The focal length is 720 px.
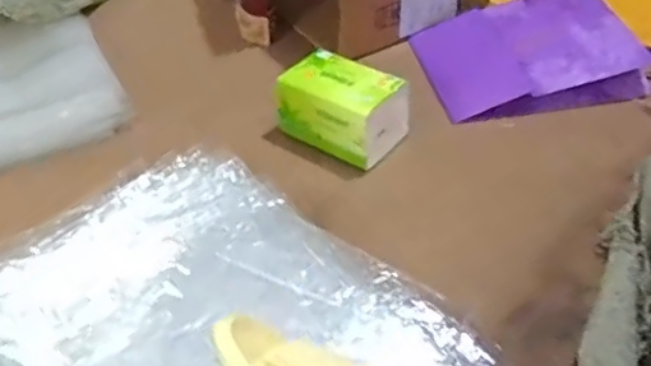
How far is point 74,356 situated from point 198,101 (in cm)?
53.8

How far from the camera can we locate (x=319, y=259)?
27.47 inches

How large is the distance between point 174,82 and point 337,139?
377mm

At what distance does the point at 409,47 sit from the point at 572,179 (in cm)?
27.7

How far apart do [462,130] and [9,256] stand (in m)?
0.56

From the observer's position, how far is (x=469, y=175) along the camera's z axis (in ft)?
3.18

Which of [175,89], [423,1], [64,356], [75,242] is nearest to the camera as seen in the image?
[64,356]

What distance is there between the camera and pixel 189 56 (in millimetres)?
1059

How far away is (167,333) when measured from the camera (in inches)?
25.04

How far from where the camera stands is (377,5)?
92.2 centimetres

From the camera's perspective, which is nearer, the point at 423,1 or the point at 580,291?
the point at 580,291

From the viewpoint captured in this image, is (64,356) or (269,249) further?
(269,249)

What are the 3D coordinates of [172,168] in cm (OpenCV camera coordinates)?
(-16.6, -1.7, 78.2)

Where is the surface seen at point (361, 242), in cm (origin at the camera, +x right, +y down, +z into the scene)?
(5.5, 8.8, 109.8)

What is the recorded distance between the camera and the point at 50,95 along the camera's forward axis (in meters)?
0.87

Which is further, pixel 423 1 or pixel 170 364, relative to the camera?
pixel 423 1

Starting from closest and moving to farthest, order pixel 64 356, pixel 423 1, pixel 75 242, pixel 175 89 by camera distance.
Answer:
1. pixel 64 356
2. pixel 75 242
3. pixel 423 1
4. pixel 175 89

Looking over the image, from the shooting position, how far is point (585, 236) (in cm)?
73.1

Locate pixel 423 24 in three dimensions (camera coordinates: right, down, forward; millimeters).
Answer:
(137, -223, 991)

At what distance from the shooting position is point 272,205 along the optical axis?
2.428ft

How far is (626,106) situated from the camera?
2.831 feet

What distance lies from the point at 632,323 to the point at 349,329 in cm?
25.1

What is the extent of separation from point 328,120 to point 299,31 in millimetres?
247
